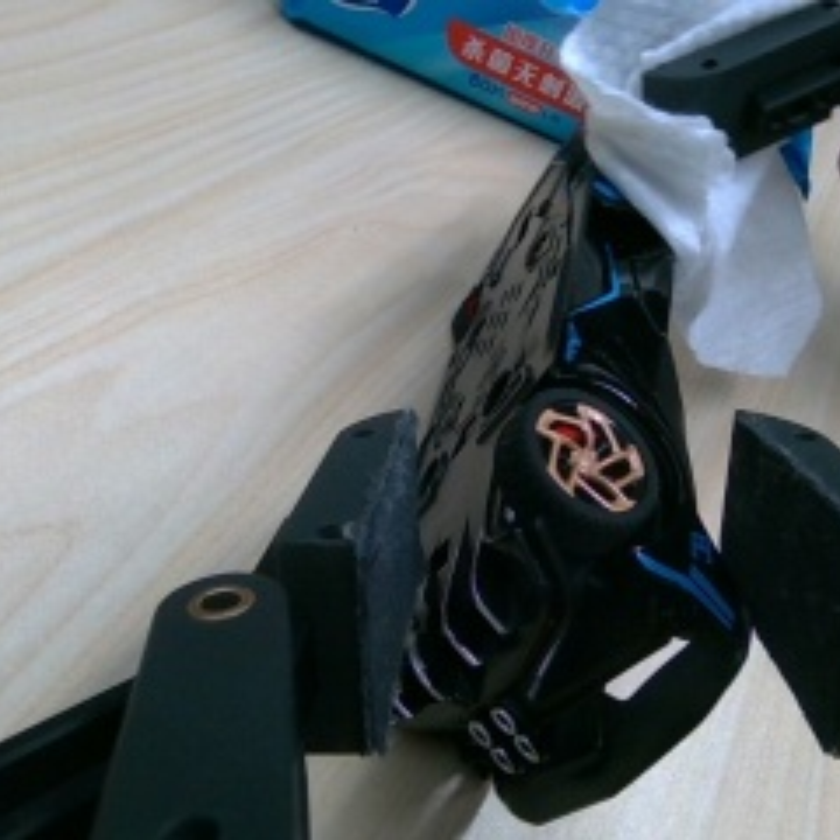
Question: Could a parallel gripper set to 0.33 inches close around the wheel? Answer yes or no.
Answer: no

